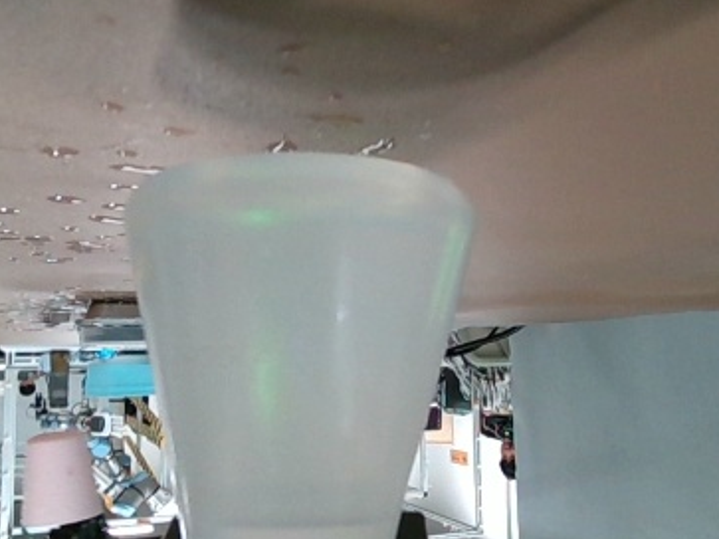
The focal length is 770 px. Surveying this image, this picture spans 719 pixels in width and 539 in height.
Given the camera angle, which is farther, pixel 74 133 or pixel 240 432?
pixel 74 133

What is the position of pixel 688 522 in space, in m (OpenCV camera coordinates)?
(0.707, 0.544, 1.650)

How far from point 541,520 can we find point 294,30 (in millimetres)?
2202

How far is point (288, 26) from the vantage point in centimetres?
13.9

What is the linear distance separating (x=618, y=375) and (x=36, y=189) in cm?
177.9

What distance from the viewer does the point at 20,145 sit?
0.685ft

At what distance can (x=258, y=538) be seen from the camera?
0.415 ft

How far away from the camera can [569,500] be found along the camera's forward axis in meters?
2.03

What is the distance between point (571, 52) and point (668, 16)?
0.80 inches

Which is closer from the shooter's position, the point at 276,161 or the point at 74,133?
the point at 276,161

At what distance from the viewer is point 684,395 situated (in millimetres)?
1664

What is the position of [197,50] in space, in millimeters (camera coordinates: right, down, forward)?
(-32, -43, 149)

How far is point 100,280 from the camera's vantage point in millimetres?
538

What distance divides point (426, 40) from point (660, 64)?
0.05 meters

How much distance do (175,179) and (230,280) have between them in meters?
0.02

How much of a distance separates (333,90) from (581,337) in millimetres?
1921

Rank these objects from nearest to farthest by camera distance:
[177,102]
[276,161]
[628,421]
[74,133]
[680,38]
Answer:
[276,161]
[680,38]
[177,102]
[74,133]
[628,421]

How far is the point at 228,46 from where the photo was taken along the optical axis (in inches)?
5.79

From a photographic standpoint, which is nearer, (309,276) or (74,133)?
(309,276)

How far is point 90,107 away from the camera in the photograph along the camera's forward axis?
0.587 ft

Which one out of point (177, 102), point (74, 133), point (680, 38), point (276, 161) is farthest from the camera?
point (74, 133)

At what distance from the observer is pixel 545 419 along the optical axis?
2120 millimetres

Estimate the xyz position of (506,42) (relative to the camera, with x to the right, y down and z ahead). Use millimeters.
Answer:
(28, -44, 148)
